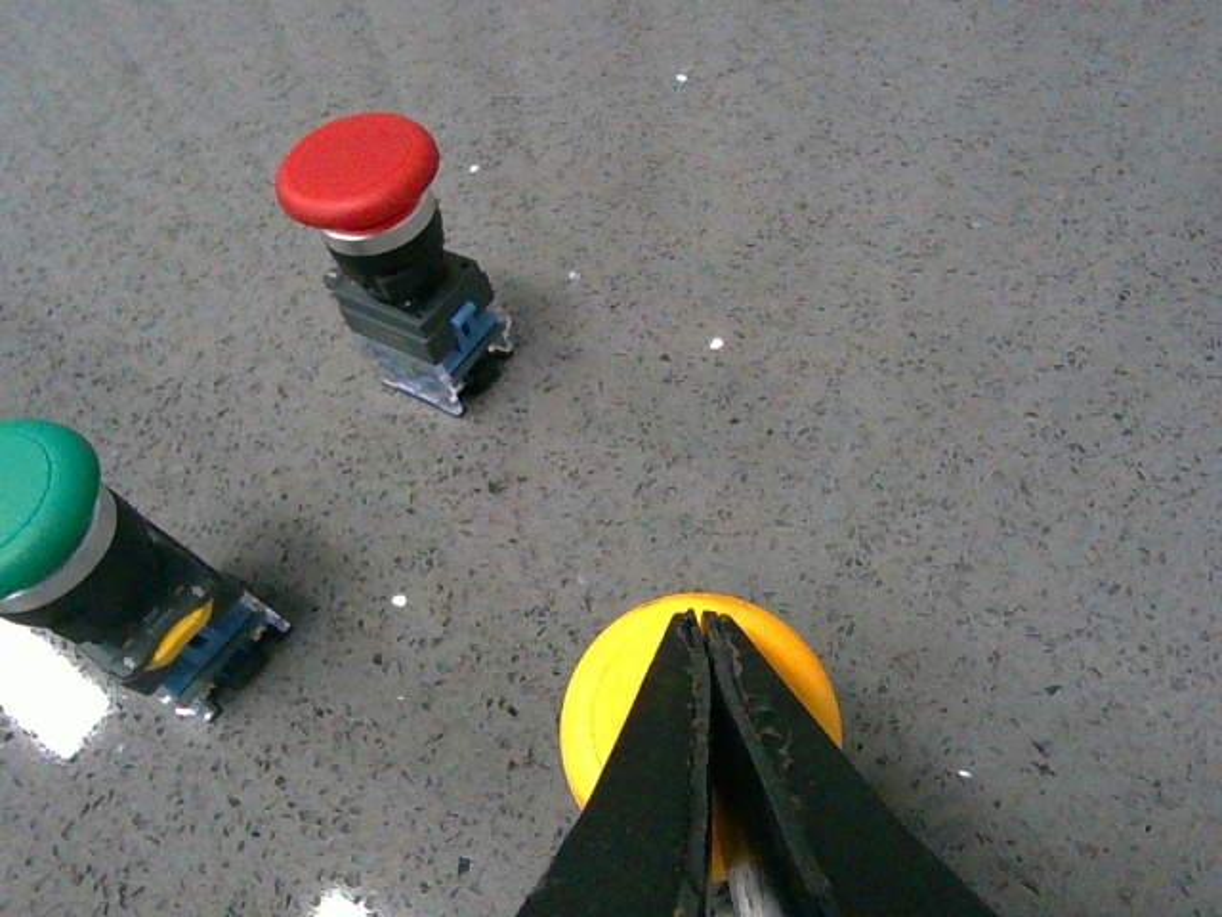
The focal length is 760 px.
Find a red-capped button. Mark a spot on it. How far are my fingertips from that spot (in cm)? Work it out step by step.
Where the fingertips would meet: pixel (671, 638), depth ~ 10.0 cm
Red-capped button: pixel (354, 176), depth ~ 17.8 cm
Ahead = object depth - fingertip depth = 17.8 - 10.0 = 7.8 cm
Right of the fingertips ~ -6.9 cm
Down from the fingertips ~ -9.1 cm
Distance = sqrt(ahead**2 + right**2 + down**2) = sqrt(7.8**2 + (-6.9)**2 + (-9.1)**2) = 13.8 cm
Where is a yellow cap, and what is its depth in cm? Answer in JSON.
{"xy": [608, 677], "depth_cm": 10.7}
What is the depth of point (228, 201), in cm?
29.2
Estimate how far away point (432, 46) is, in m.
0.329
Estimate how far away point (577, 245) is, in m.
0.258
